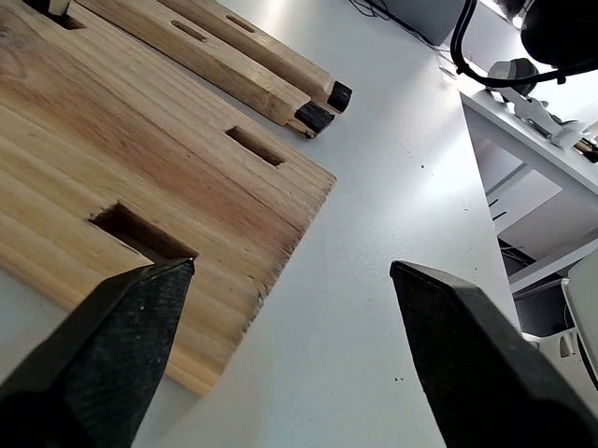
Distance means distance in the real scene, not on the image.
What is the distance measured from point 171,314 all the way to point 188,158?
0.290ft

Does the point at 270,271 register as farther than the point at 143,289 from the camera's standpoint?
Yes

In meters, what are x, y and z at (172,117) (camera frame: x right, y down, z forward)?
(-0.071, -0.071, 0.157)

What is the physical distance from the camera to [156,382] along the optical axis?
0.074 m

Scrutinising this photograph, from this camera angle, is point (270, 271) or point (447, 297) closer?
point (447, 297)

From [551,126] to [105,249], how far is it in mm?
1068

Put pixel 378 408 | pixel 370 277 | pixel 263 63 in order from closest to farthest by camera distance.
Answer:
pixel 378 408
pixel 370 277
pixel 263 63

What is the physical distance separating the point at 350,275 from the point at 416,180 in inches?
6.36

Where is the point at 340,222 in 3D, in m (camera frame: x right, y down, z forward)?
(0.028, -0.015, 0.194)

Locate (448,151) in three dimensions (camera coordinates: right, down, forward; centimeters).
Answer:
(19.0, -11.8, 36.2)

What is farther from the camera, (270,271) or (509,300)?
(509,300)

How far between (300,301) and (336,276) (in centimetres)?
3.0

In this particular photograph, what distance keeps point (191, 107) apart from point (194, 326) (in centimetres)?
13.4

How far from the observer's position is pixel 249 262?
0.384 ft

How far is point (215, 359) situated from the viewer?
0.099m

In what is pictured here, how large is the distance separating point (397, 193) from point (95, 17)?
0.257 meters

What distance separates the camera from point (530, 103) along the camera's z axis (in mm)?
776

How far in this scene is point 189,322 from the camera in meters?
0.100

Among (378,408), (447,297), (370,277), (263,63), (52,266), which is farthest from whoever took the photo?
(263,63)

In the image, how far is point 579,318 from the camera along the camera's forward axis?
0.548 feet

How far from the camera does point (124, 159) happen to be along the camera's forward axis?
4.82 inches

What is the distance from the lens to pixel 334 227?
18.9 centimetres

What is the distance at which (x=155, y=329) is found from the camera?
0.240 feet
